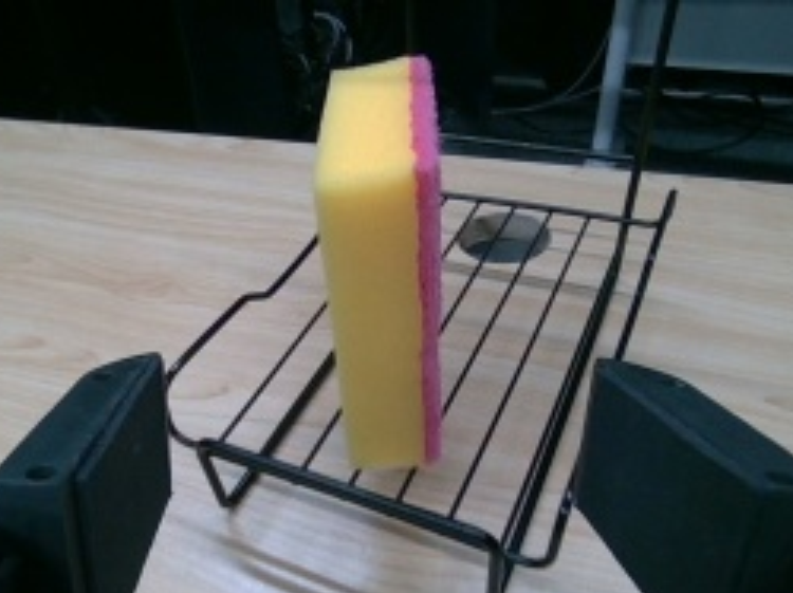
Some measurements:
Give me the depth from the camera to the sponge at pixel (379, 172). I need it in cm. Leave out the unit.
16.2
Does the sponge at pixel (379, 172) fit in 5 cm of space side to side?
Yes
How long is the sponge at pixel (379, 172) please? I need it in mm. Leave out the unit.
124
